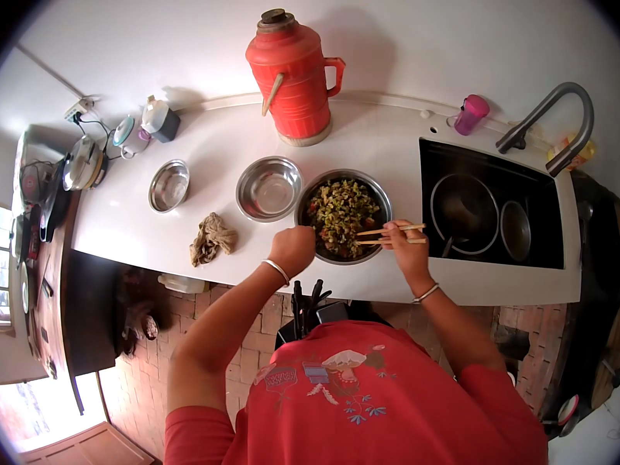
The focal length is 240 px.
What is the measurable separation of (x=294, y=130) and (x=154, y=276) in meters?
1.47

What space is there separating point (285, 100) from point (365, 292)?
48.7cm

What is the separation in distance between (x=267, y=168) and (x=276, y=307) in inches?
37.09

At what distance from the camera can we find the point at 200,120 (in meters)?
0.72

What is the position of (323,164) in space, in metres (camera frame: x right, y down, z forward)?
(0.034, -0.179, 0.610)

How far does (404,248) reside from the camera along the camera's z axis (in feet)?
1.29

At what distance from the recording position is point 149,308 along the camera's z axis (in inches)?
53.43

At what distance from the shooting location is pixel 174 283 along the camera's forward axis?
112.0cm

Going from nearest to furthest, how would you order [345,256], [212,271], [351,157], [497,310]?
[345,256] → [351,157] → [212,271] → [497,310]

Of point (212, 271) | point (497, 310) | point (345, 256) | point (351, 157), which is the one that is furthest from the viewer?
point (497, 310)

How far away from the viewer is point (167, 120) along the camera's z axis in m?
0.66

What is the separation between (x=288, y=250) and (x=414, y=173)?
0.42 meters

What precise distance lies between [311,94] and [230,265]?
47.4 centimetres

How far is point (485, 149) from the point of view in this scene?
58.0cm

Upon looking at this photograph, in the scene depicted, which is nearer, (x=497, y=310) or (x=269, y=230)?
(x=269, y=230)

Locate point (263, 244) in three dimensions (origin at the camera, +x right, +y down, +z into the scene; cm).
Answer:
(-11.7, 3.0, 58.7)

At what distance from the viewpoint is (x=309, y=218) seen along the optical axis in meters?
0.57

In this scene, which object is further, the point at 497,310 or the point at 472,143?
the point at 497,310

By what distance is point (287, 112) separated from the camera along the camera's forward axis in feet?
1.66

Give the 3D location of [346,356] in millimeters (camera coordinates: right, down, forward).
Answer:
(50, 171, 296)

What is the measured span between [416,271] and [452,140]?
0.49 m

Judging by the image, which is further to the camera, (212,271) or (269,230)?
(212,271)

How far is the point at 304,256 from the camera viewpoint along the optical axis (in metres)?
0.40
